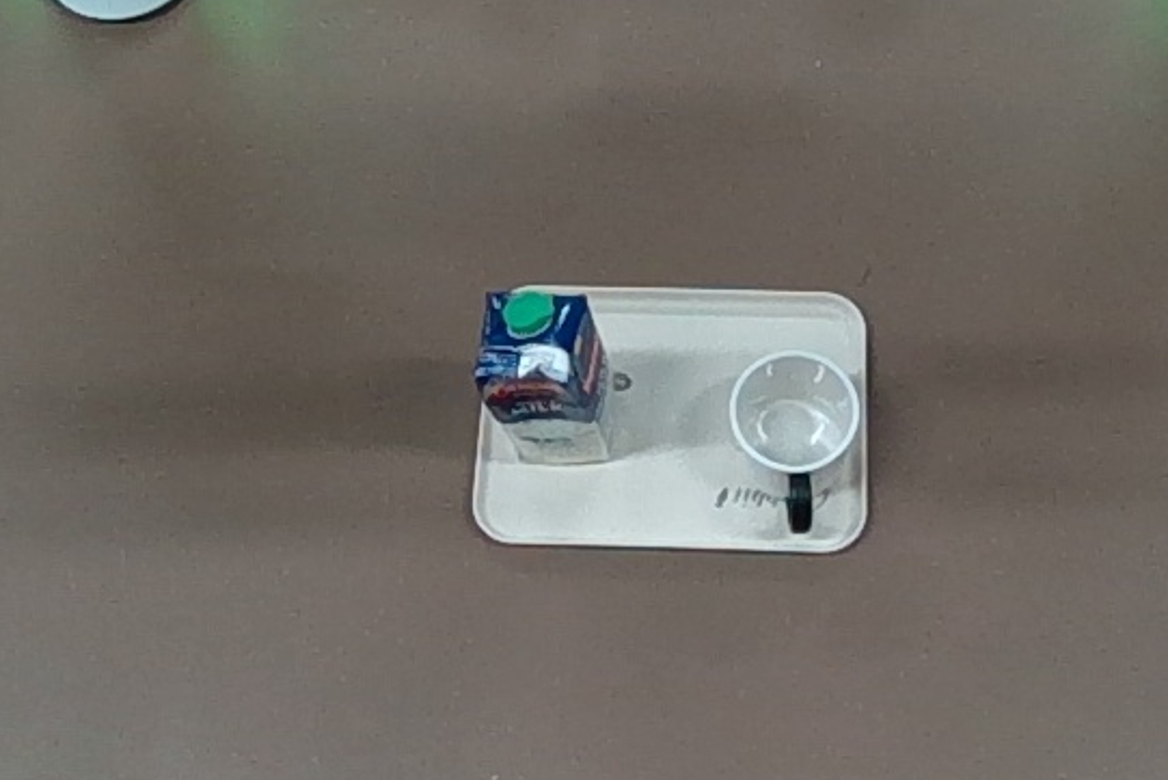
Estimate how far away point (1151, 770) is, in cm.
103.4
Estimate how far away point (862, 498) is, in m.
1.105
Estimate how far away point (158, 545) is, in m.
1.115
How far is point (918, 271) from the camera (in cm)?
118.0
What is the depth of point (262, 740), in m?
1.058
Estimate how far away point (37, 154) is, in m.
1.237
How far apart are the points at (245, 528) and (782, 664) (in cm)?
43.4
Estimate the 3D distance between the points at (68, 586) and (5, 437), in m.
0.140
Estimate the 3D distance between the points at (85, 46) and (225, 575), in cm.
52.5
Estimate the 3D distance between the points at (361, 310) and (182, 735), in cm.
36.6
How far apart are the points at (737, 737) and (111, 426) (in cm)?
56.3
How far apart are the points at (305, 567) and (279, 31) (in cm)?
50.2
